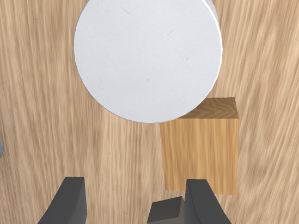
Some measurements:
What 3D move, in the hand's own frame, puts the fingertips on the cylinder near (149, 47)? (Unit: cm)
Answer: right by 0.4; up by 5.5; forward by 2.2
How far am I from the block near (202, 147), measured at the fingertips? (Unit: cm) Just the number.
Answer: 6.5
